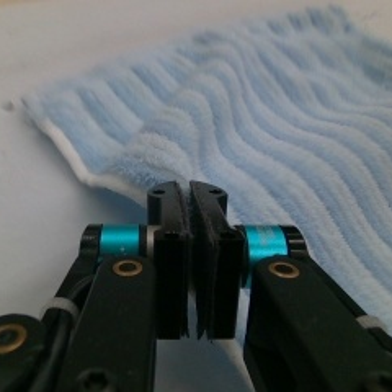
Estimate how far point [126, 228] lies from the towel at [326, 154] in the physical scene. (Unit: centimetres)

13.2 cm

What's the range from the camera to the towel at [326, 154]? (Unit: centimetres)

18.5 cm

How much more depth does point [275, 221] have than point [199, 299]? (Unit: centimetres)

6.2 cm

